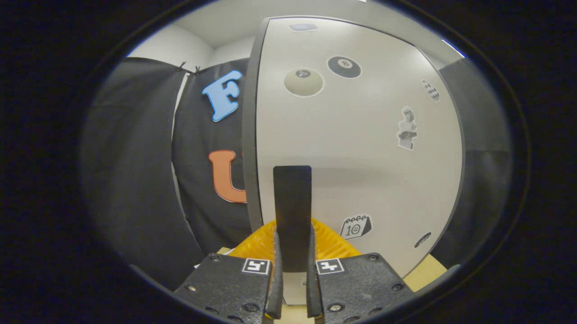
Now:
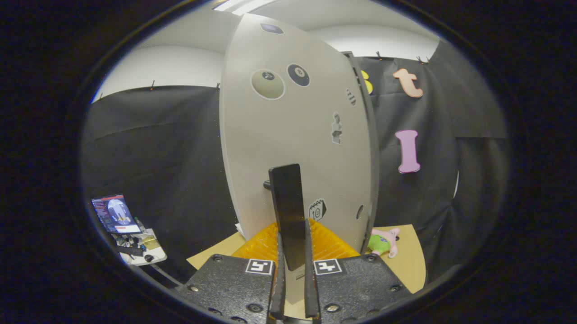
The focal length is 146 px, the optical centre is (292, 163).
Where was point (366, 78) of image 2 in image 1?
hidden
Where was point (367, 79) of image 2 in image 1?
hidden
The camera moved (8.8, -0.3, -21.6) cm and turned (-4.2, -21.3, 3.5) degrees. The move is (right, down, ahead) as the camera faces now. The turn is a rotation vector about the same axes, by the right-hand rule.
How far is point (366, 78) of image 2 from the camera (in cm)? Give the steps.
Same point in image 1: hidden, so can't triangulate
Estimated depth ≈ 69.7 cm
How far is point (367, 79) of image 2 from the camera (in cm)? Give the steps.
Same point in image 1: hidden, so can't triangulate
Estimated depth ≈ 69.9 cm
